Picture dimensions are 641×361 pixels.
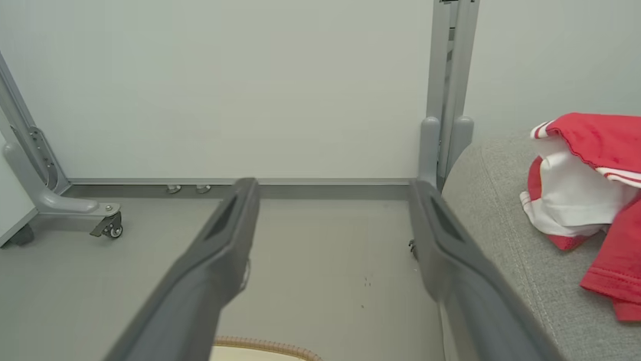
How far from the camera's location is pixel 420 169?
85.3cm

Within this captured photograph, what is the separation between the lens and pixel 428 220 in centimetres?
9.4

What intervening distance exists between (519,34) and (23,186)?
3.668ft

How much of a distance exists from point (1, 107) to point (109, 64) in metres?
0.278

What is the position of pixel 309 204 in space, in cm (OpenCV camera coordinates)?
(-2.7, 6.0, 95.8)

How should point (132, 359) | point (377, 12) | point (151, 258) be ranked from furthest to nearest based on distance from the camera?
point (151, 258), point (377, 12), point (132, 359)

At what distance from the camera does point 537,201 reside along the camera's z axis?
35.8 centimetres

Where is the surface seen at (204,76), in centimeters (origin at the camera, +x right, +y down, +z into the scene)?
(-25.2, -22.5, 80.1)

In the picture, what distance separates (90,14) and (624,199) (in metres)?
0.920

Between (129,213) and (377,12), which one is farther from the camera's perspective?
(129,213)

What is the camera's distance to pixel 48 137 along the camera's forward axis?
3.093 feet

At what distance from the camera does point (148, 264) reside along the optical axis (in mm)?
842

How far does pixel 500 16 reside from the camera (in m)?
0.668

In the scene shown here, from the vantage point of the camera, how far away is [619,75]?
700 mm

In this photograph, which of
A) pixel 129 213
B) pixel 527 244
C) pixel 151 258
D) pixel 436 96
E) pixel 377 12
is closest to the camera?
pixel 527 244

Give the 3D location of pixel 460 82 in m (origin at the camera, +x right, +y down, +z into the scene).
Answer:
(0.281, -0.197, 0.745)

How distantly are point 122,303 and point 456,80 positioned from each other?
0.803m

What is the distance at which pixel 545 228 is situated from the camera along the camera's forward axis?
337mm

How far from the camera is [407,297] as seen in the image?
2.330ft

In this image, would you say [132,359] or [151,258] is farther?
[151,258]

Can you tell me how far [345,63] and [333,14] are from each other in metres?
0.098

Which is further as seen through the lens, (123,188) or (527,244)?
(123,188)
